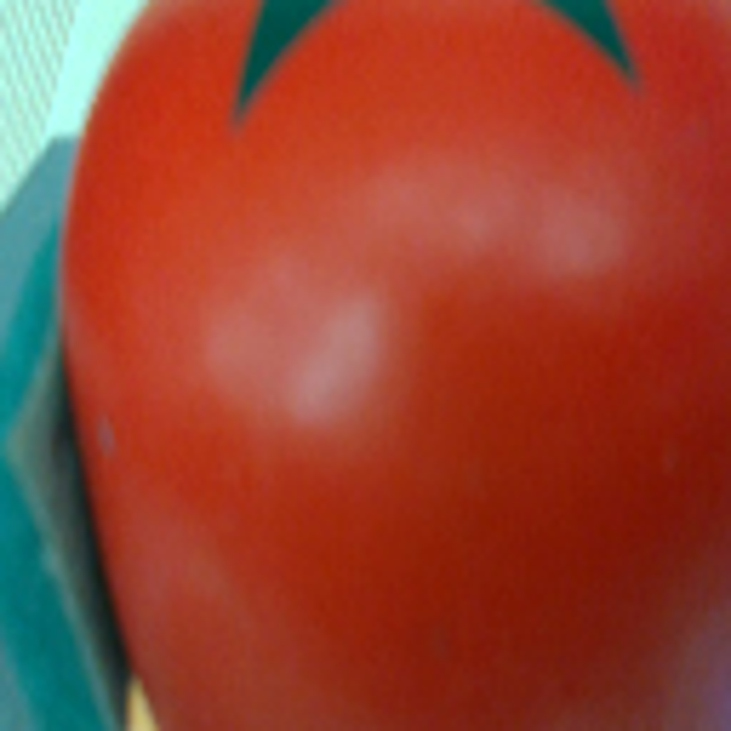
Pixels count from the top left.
red tomato position in the image: (402, 402)
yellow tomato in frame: no
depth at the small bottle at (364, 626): not in this picture
